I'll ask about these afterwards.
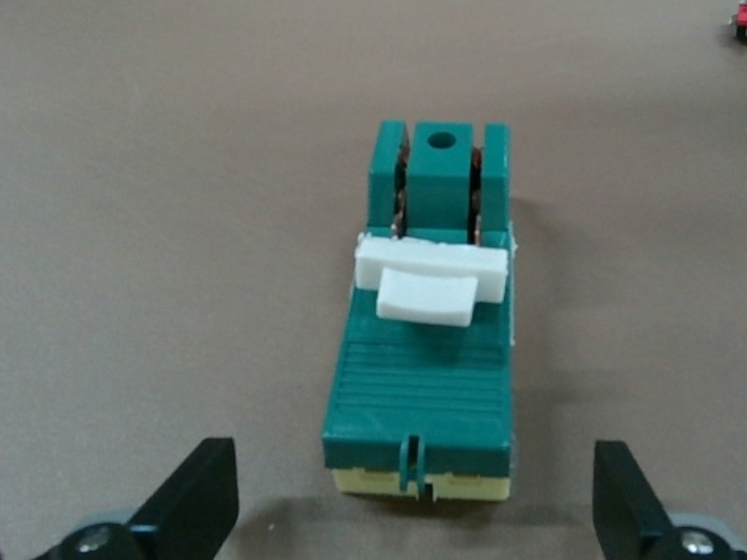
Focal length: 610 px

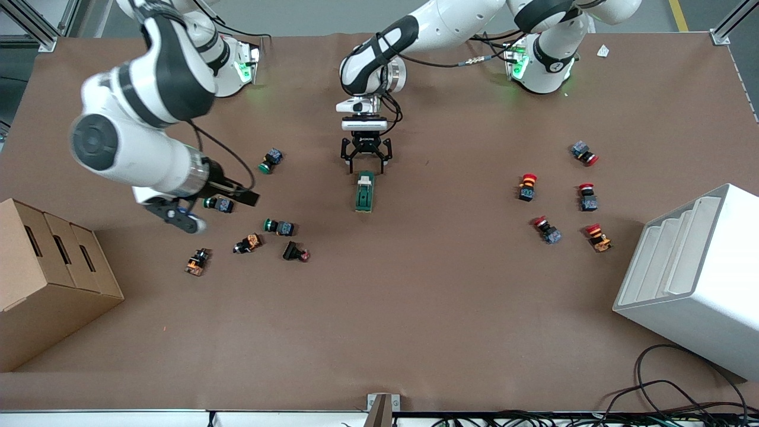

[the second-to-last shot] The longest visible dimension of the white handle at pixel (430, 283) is 2.3 cm.
